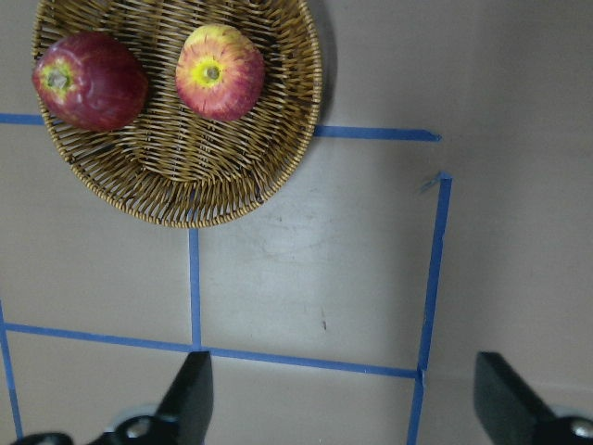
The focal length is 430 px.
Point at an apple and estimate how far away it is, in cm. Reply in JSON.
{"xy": [219, 73], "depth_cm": 32.7}
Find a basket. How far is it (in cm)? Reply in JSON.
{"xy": [176, 169], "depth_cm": 41.5}
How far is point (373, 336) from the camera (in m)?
0.444
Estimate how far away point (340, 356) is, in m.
0.456
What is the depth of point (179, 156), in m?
0.409
